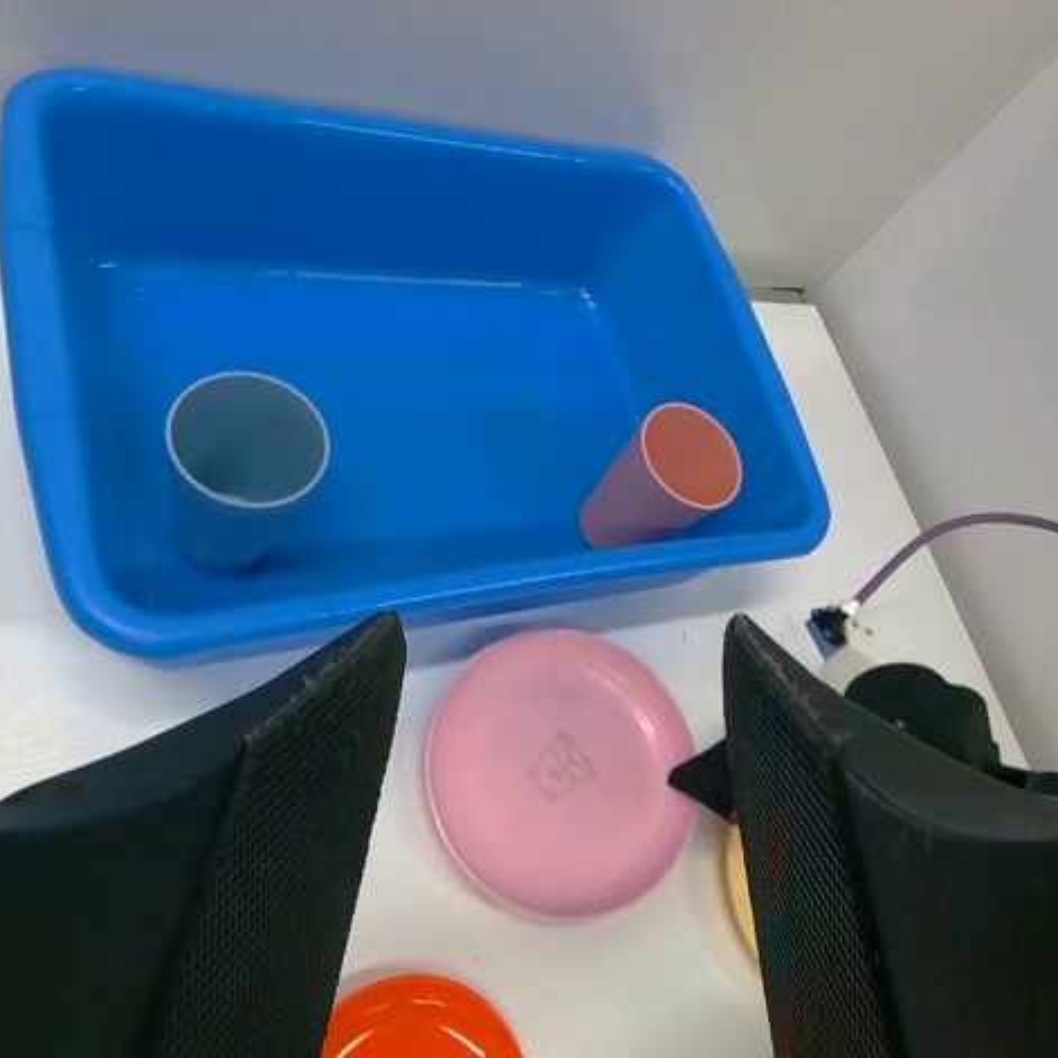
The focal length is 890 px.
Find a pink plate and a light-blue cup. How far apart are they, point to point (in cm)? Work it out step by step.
Pink plate: at (555, 737), depth ≈ 64.0 cm
Light-blue cup: at (245, 439), depth ≈ 53.9 cm
Offset in the image plane ≈ 27.8 cm
Depth offset = 64.0 - 53.9 = 10.1 cm
Total distance = sqrt(offset in the image plane^2 + depth offset^2) = sqrt(27.8^2 + 10.1^2) = 29.6 cm
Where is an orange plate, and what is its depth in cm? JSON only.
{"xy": [405, 1014], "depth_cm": 51.3}
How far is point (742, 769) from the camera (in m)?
0.124
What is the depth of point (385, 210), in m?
0.689
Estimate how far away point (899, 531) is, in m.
0.933
